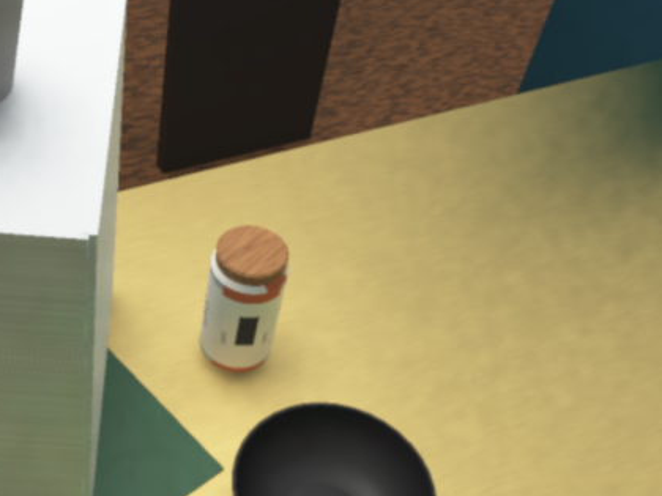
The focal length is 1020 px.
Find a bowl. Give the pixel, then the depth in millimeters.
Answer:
(333,495), 895 millimeters

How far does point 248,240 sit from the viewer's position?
2.979ft

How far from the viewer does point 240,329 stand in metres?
0.924

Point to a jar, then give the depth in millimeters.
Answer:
(243,298), 894 millimeters

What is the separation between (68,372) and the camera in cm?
65.7

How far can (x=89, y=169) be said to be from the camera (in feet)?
2.007

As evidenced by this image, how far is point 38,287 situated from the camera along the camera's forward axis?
597mm

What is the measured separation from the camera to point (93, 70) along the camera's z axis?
0.683 metres

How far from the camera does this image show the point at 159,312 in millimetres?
1008

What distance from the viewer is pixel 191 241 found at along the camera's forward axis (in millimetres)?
1087
